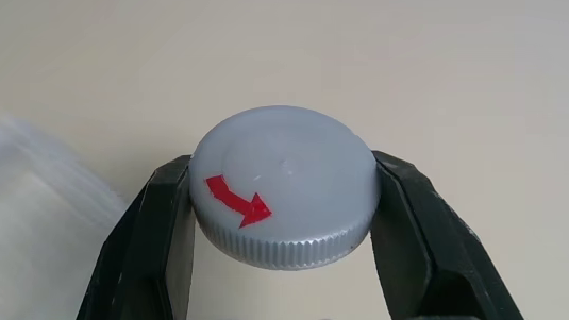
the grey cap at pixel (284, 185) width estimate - 50 millimetres
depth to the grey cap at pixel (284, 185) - 108 millimetres
